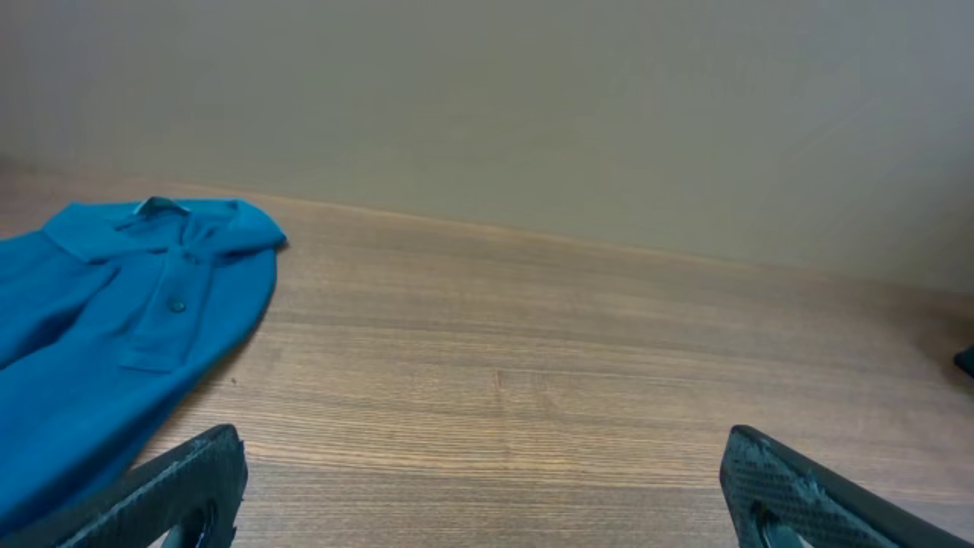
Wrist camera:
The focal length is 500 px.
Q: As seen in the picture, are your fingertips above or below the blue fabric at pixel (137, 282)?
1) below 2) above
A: 1) below
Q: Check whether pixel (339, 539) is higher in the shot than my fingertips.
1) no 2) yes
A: 1) no
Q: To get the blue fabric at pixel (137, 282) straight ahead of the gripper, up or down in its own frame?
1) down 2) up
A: 1) down
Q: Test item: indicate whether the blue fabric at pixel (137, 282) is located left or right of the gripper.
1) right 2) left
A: 2) left
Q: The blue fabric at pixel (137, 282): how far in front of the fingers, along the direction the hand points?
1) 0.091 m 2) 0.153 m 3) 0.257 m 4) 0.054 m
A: 3) 0.257 m
